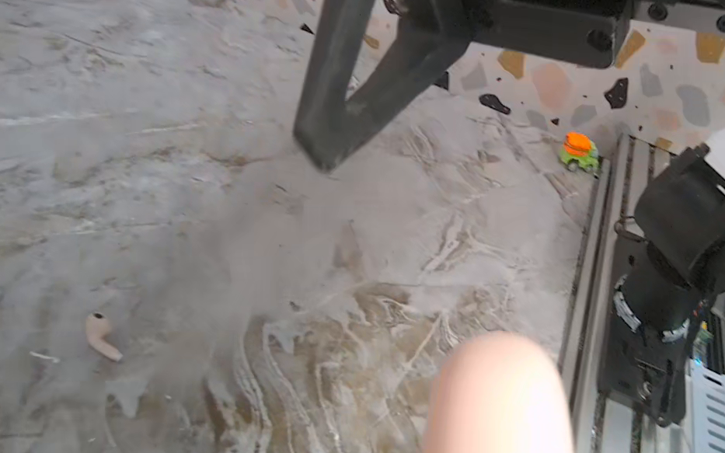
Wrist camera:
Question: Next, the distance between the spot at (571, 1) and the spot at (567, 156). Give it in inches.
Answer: The 3D distance between the spot at (571, 1) and the spot at (567, 156) comes to 18.8 inches.

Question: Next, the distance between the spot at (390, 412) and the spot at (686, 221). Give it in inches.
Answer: The 3D distance between the spot at (390, 412) and the spot at (686, 221) comes to 9.6 inches.

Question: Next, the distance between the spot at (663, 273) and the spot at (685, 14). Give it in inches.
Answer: The 3D distance between the spot at (663, 273) and the spot at (685, 14) comes to 12.1 inches.

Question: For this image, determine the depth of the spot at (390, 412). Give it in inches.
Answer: Measured from the camera, the spot at (390, 412) is 14.2 inches away.

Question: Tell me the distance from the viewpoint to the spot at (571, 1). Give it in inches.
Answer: Seen from the camera, the spot at (571, 1) lies at a depth of 5.7 inches.

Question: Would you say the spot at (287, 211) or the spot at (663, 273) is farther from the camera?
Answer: As for the spot at (287, 211) and the spot at (663, 273), the farther away is the spot at (287, 211).

